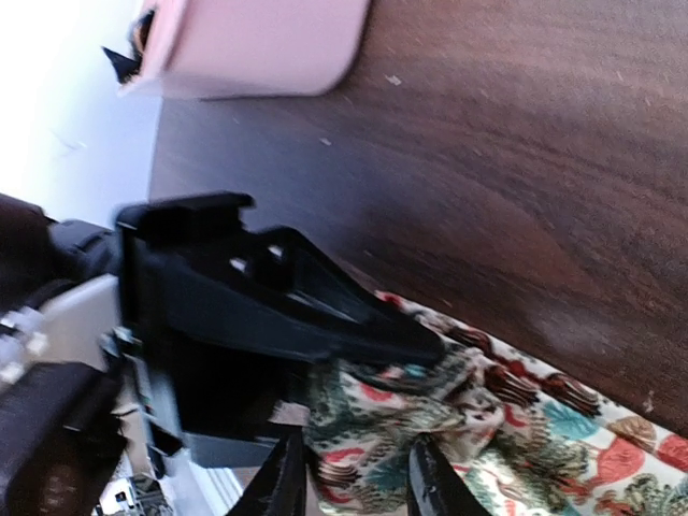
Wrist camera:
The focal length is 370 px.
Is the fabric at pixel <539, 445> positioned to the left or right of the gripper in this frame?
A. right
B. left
A.

